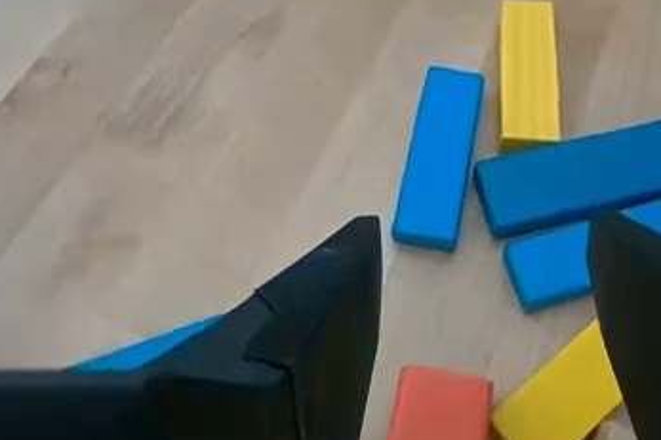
To centre the yellow bar located at [528, 33] in the photo, should the camera be panned left or right?
=> right
Does moving the blue block located at [423, 225] a short way to the left in the image take it farther from the yellow bar located at [528, 33]?
=> yes
